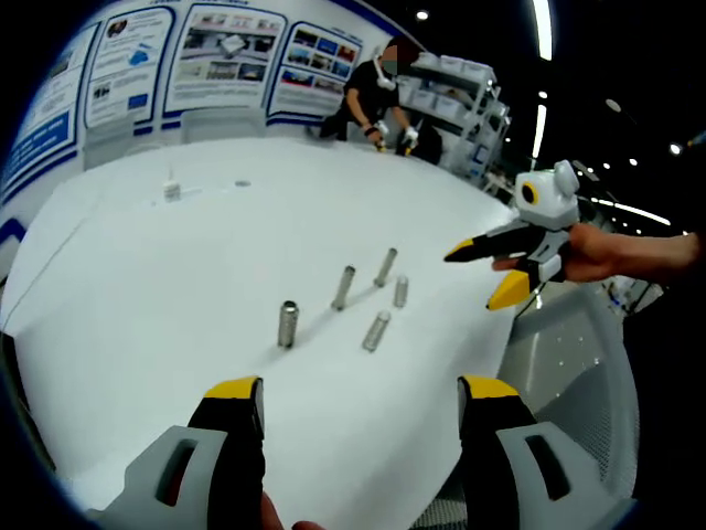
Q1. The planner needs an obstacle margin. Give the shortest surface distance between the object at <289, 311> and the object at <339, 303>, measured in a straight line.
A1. about 6.9 cm

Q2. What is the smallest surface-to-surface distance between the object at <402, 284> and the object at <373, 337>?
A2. about 3.3 cm

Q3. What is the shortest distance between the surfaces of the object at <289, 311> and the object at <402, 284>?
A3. about 14.4 cm

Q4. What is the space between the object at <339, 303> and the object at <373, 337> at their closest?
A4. about 3.7 cm

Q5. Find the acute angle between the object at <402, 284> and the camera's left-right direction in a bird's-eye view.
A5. about 85°

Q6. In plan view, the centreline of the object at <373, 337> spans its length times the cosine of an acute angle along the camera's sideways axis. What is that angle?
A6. about 66°

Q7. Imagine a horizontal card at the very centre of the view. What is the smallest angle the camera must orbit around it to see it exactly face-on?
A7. about 54°

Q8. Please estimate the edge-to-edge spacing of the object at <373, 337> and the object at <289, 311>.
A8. about 7.3 cm

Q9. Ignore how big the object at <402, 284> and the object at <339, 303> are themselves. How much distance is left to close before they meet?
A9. about 7.3 cm

